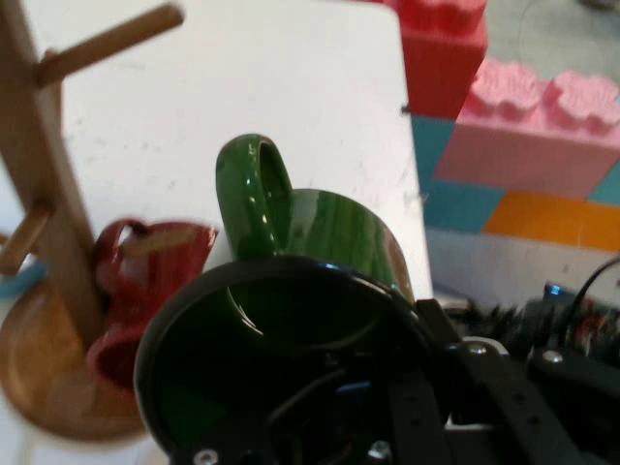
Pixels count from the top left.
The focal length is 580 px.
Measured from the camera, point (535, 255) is 129.9 centimetres away.
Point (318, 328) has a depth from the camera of 19.4 centimetres.
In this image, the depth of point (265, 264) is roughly 13.4 centimetres.
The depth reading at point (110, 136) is 56.7 centimetres.
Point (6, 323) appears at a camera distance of 42.4 centimetres.
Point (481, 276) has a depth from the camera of 124.9 centimetres.
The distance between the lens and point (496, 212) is 122.0 centimetres.
